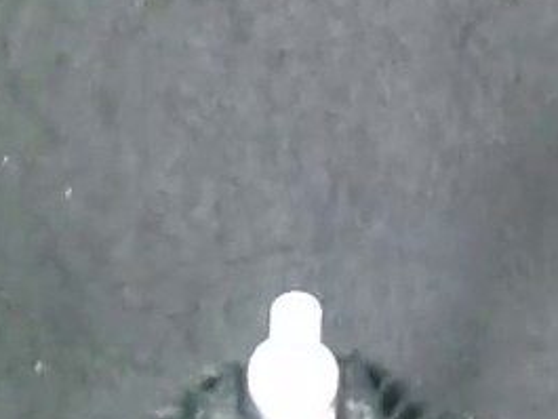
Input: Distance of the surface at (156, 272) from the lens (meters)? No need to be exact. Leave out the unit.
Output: 0.18
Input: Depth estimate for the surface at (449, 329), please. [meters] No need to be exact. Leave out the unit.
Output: 0.17
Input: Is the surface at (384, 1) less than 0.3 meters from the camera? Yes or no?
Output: yes
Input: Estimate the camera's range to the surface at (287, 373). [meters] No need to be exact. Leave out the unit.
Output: 0.13
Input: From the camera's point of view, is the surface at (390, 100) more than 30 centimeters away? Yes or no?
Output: no
